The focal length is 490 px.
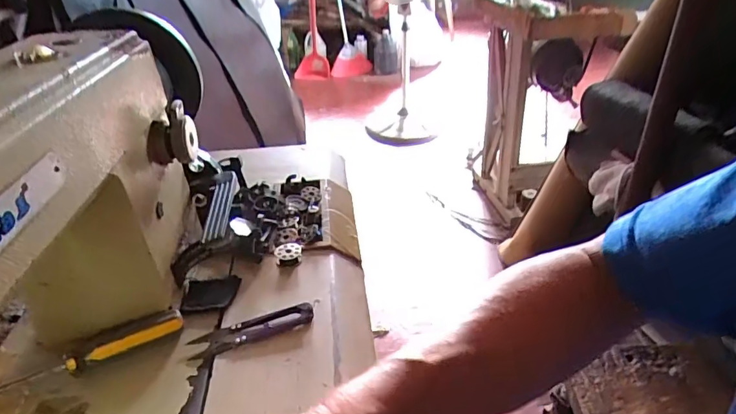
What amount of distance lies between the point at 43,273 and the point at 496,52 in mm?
1731

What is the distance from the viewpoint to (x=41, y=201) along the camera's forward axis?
0.812 ft

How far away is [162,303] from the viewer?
0.407 meters

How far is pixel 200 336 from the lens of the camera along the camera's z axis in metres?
0.401

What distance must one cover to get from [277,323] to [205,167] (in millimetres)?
196

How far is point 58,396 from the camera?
0.354 m

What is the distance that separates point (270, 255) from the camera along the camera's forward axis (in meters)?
0.486

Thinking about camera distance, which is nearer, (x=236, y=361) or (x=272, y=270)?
(x=236, y=361)

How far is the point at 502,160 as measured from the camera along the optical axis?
2.055m

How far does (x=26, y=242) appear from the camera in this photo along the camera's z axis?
0.234 meters

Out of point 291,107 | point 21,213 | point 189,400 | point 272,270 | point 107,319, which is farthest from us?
point 291,107

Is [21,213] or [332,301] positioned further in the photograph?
[332,301]

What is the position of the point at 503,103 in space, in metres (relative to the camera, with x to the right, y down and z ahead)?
(0.520, -0.396, 1.885)

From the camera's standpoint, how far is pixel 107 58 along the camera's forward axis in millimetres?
353

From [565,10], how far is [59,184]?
5.142 ft

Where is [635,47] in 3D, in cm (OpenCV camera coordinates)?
(59.3, -35.4, 109.1)

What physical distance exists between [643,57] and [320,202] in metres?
0.893

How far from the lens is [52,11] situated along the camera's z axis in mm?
835

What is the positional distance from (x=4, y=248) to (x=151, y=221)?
0.568ft

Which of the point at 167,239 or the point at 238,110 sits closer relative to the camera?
the point at 167,239

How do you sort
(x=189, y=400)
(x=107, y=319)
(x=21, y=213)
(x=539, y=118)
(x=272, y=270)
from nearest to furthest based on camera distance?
(x=21, y=213), (x=189, y=400), (x=107, y=319), (x=272, y=270), (x=539, y=118)

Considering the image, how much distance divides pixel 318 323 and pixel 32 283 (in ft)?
0.718

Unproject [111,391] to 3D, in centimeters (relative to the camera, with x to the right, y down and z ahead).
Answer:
(-18.7, 13.5, 35.9)
